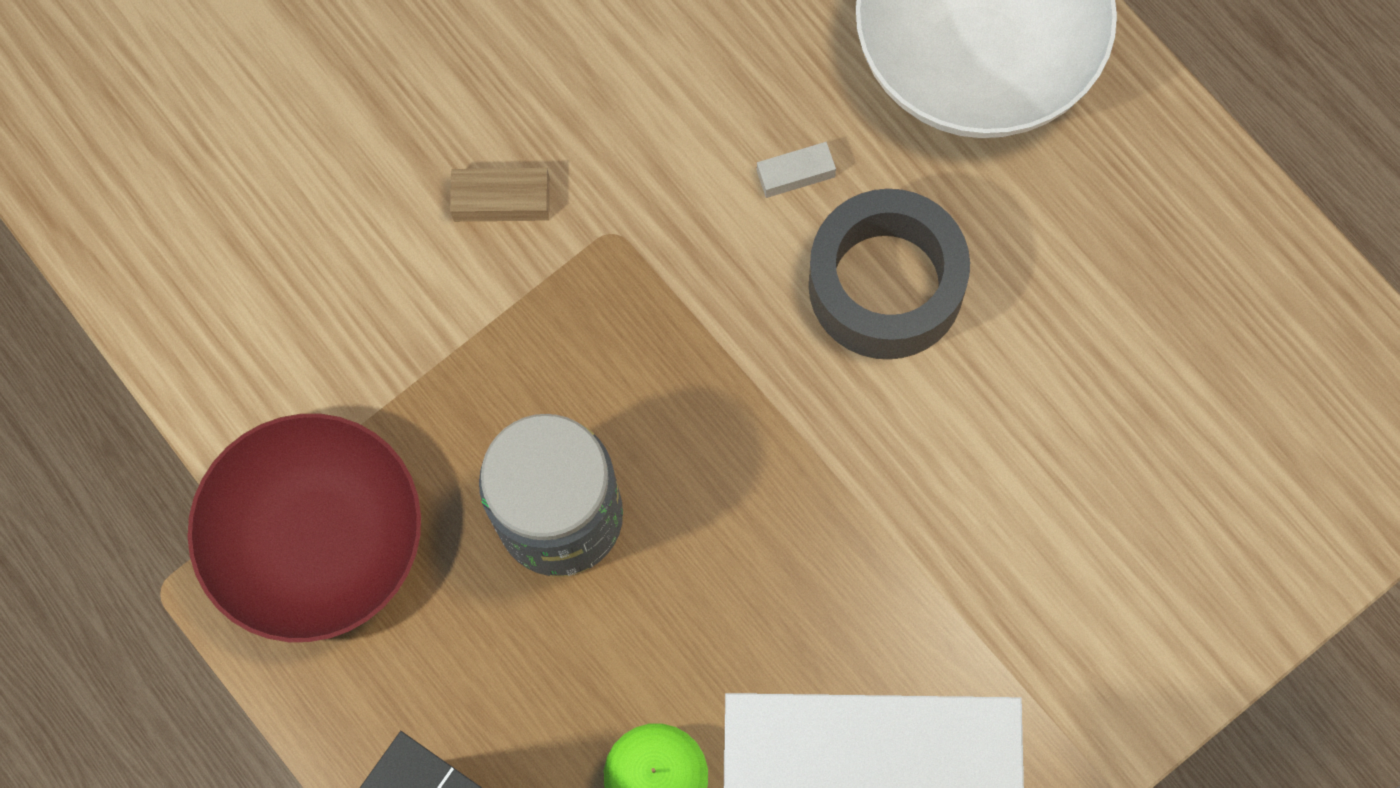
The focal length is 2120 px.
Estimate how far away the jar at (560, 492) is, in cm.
137.1
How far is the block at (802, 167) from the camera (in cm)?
158.3
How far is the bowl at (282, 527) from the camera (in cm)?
145.3
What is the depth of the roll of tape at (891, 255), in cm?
149.6
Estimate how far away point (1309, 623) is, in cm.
145.9
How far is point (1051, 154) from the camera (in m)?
1.559
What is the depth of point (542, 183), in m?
1.541
